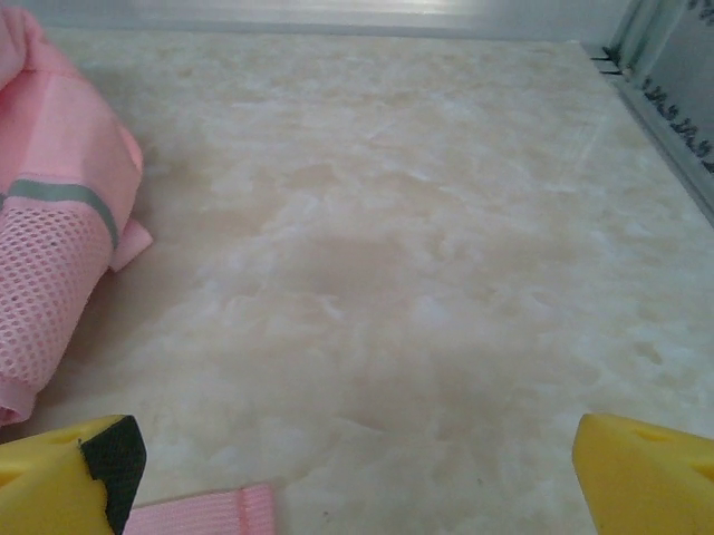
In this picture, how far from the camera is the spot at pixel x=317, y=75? ~14.8 inches.
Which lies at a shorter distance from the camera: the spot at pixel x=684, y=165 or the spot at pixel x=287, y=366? The spot at pixel x=287, y=366.
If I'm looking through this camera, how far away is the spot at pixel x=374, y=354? ~8.2 inches.
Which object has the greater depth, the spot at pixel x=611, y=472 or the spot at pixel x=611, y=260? The spot at pixel x=611, y=260.
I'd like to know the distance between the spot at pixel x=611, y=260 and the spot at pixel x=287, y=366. ~7.6 inches.
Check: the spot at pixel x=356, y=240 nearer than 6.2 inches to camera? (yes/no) No.
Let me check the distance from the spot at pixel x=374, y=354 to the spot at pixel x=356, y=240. ~3.0 inches.
